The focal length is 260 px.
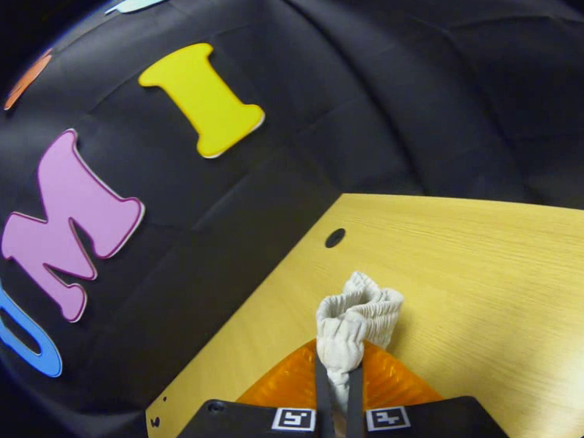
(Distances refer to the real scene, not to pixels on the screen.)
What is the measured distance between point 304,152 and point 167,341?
61.9cm

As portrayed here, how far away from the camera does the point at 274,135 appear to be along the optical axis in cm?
50.9

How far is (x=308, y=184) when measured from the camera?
57.9cm

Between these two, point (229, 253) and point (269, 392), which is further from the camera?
point (229, 253)

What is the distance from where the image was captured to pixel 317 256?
507mm

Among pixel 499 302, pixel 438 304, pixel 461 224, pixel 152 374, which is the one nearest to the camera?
pixel 499 302

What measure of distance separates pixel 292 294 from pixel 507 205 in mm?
409

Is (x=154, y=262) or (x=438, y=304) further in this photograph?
(x=154, y=262)

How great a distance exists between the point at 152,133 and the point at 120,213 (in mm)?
179

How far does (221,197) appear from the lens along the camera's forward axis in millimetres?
493

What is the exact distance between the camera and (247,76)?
0.45 metres

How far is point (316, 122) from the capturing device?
1.770 ft

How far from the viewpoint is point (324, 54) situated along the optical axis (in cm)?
49.2

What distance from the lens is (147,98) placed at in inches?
14.82

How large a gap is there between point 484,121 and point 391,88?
0.779 ft

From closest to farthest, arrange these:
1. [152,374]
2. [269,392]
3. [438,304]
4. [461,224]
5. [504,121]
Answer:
[269,392]
[438,304]
[461,224]
[504,121]
[152,374]

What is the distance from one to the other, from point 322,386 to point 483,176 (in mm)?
610

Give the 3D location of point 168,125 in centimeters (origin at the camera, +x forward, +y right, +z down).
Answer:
(41.2, -24.6, -20.8)

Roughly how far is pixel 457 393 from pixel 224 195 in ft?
1.68

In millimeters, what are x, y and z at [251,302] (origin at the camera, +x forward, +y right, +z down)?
(553, -101, 219)

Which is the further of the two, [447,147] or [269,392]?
[447,147]

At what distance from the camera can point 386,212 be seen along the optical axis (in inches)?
17.88

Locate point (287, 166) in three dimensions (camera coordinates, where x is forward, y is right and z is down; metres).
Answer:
(0.542, -0.013, -0.132)
